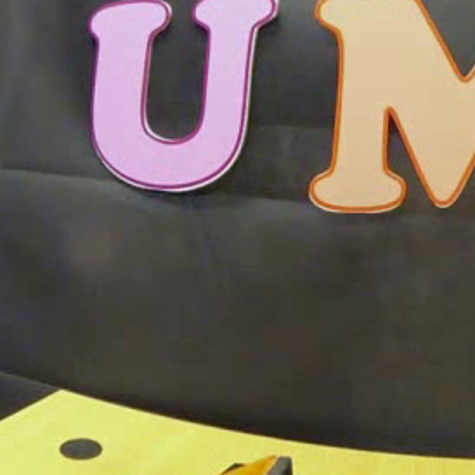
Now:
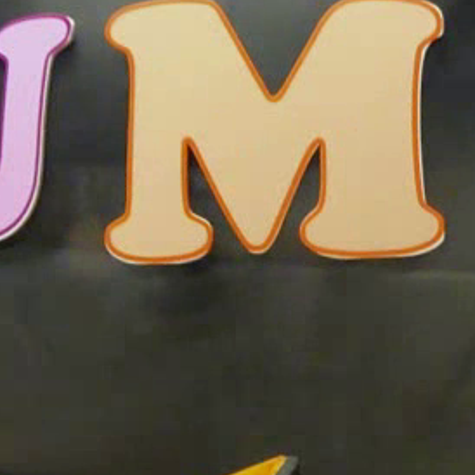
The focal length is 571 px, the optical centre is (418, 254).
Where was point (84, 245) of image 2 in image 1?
[281, 194]
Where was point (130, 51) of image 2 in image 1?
[339, 30]
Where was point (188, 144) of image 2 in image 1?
[389, 113]
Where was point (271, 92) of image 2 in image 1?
[462, 74]
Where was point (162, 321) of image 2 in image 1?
[344, 265]
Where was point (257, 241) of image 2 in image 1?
[443, 197]
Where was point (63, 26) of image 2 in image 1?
[267, 3]
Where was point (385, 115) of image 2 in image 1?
out of view
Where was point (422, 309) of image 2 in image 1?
out of view
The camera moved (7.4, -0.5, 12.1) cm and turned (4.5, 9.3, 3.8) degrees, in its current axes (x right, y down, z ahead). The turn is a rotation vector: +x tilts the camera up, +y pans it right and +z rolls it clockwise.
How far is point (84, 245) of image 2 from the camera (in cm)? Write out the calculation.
Same point in image 1: (281, 194)
Lens distortion: too large to triangulate
Estimated depth: about 51.1 cm
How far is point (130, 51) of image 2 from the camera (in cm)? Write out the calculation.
Same point in image 1: (339, 30)
Lens distortion: too large to triangulate
Estimated depth: about 50.4 cm
